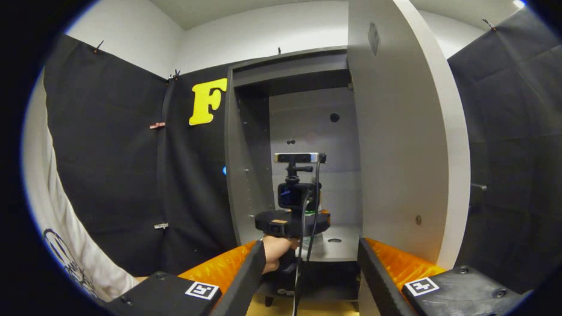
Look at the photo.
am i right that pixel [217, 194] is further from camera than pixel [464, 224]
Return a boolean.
True
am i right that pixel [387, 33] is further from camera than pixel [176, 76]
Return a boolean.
False
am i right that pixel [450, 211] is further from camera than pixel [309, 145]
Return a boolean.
False
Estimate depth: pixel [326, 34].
98 centimeters.
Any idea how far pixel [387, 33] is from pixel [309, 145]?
68 centimeters.
